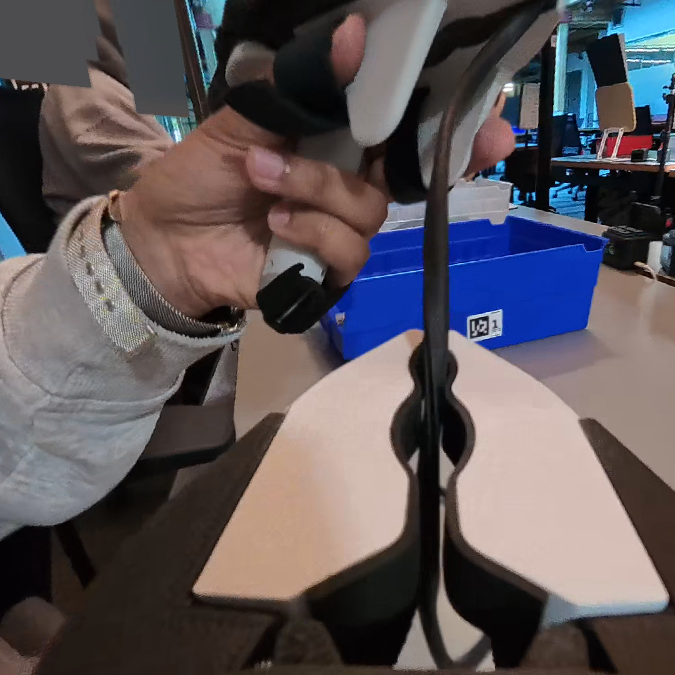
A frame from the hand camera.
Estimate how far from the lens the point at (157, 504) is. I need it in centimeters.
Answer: around 155 cm
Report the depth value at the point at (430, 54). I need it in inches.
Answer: around 7 in
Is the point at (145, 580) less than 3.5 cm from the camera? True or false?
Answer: false
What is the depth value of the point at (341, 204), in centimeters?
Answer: around 20 cm
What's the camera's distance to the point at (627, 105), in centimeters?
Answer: around 240 cm
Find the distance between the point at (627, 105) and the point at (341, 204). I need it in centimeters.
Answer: around 289 cm
